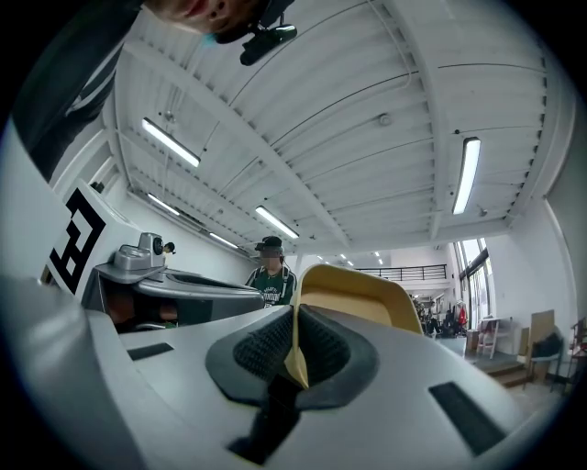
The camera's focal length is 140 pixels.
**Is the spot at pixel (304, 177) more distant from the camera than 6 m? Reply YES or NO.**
NO

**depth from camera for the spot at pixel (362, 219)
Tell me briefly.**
Roughly 2.98 m from the viewpoint.

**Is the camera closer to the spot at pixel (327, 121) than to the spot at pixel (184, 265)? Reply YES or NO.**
YES

